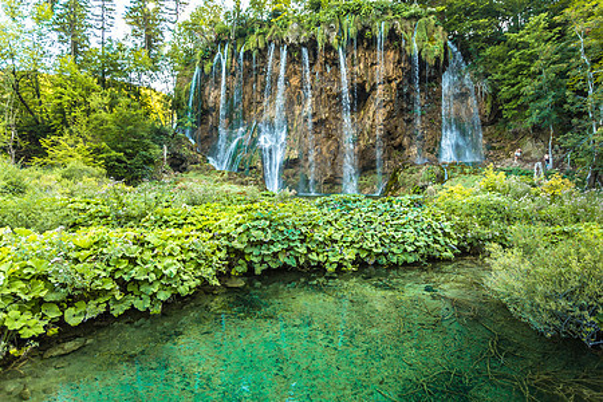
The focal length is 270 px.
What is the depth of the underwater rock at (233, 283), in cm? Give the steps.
Edge pixels: (222, 282), (245, 283)
True size ≈ 37.0 cm
Size in the image = √((245 − 222)² + (283 − 282)²) = 23 px
Distance = focal length × true size ÷ size in the image = 270 × 37.0 ÷ 23 = 434.3 cm
